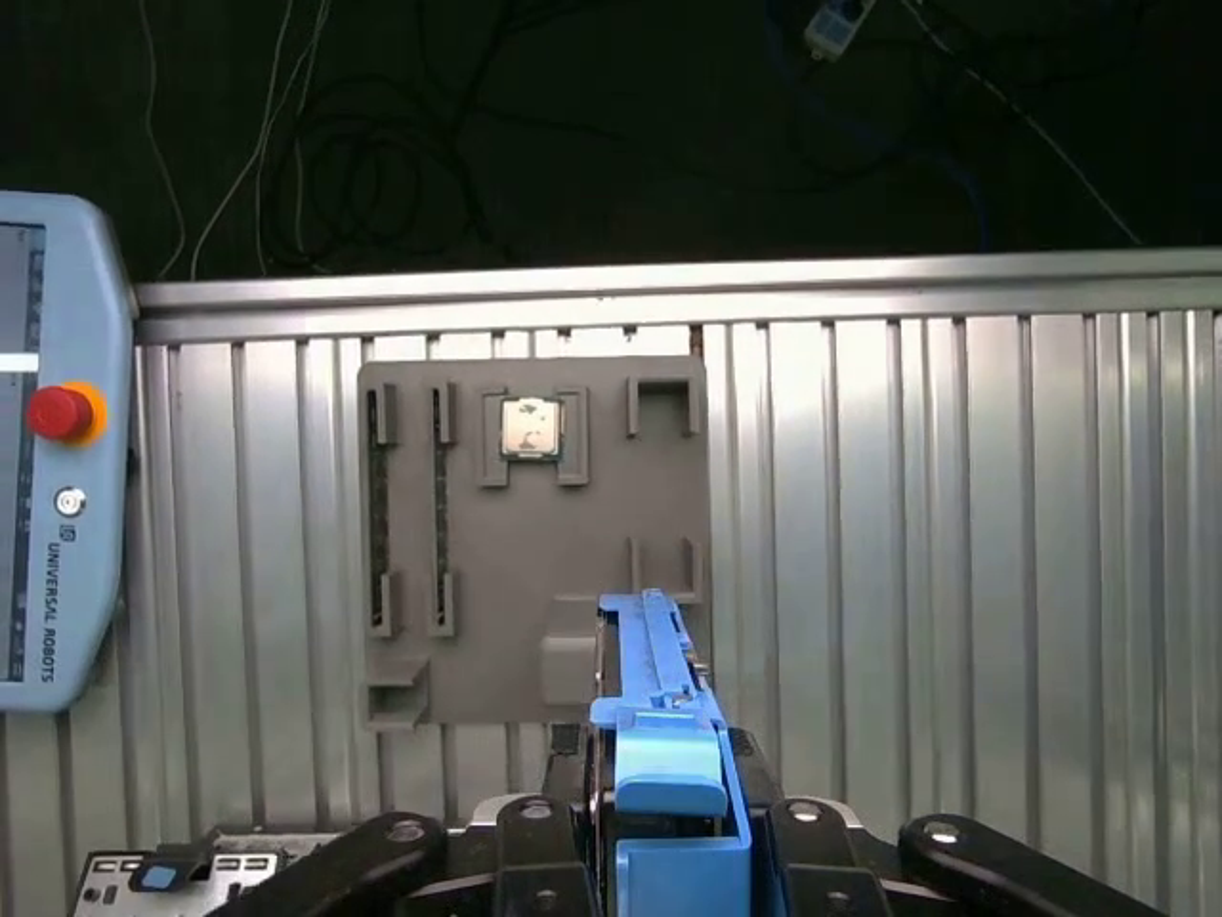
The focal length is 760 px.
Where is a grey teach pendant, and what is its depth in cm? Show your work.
Position in the image: (46, 478)
Endpoints: (67, 195), (67, 705)
Apparent size = 705 - 195 = 510 px
Real size ~ 29.0 cm
Depth = focal length * real size / apparent size = 760 * 29.0 / 510 = 43.2 cm
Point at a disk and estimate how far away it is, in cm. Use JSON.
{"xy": [650, 686], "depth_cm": 16.3}
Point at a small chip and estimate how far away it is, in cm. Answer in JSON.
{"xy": [531, 430], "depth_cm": 43.7}
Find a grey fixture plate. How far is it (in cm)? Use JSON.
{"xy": [535, 556], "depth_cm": 45.0}
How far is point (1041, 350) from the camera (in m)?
0.458
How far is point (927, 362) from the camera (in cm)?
45.8
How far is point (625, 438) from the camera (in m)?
0.449
